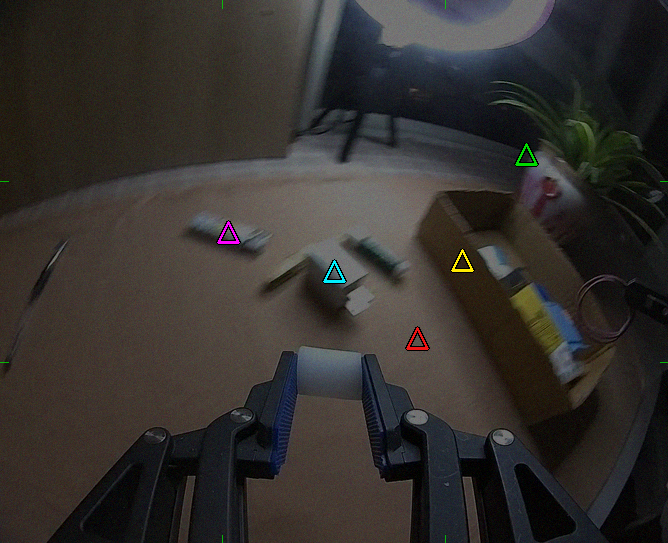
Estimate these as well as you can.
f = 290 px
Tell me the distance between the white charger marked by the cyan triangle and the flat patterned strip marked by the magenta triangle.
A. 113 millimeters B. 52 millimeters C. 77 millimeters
A. 113 millimeters
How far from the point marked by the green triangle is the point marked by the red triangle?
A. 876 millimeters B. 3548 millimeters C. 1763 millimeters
A. 876 millimeters
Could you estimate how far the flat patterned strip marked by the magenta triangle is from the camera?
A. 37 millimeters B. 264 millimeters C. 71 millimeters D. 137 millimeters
B. 264 millimeters
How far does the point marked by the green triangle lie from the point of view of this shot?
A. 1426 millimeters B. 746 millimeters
B. 746 millimeters
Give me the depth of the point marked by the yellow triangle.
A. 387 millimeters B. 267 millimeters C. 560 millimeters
B. 267 millimeters
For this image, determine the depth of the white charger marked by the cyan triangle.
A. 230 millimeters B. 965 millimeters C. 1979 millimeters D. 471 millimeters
A. 230 millimeters
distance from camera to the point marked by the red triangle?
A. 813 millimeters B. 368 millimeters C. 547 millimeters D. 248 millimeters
D. 248 millimeters
